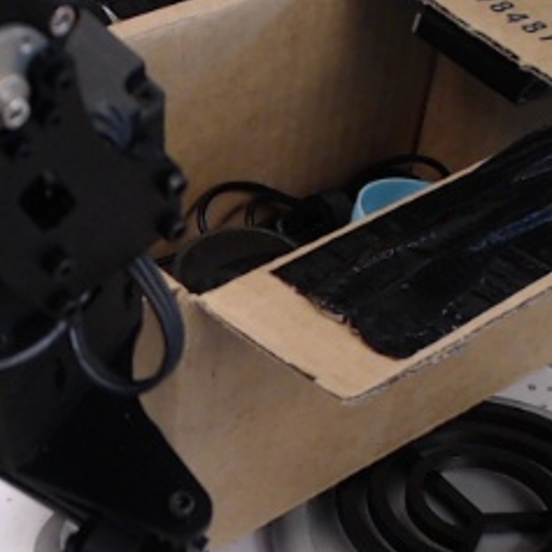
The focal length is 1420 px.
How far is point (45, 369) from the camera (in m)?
0.271
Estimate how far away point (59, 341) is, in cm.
25.4
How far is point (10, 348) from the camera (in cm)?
24.8
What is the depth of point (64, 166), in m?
0.210
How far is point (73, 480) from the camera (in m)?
0.287
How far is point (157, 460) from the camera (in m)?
0.289
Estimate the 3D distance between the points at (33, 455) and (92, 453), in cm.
1.2
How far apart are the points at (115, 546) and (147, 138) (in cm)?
9.3
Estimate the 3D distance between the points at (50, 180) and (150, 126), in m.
0.021
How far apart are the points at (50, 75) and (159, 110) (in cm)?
4.3
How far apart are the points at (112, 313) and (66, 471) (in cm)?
3.3
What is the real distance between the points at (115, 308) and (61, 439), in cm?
2.9
